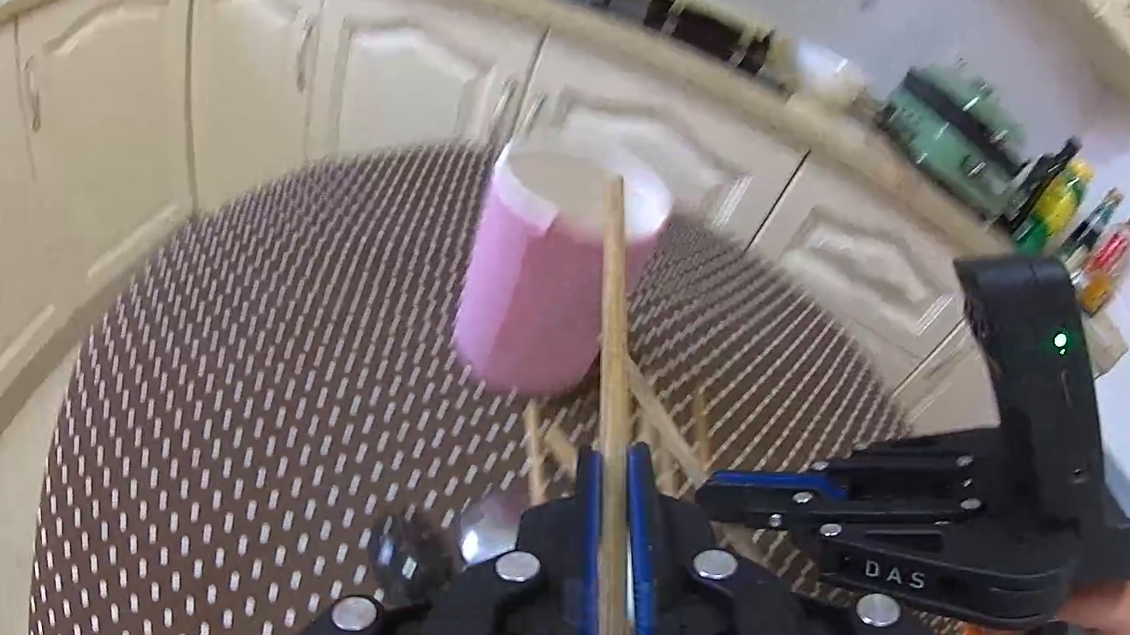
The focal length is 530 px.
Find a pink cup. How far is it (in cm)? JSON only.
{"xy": [529, 318], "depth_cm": 24.1}
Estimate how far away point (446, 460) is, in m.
0.231
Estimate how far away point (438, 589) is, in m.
0.186
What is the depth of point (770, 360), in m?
0.371
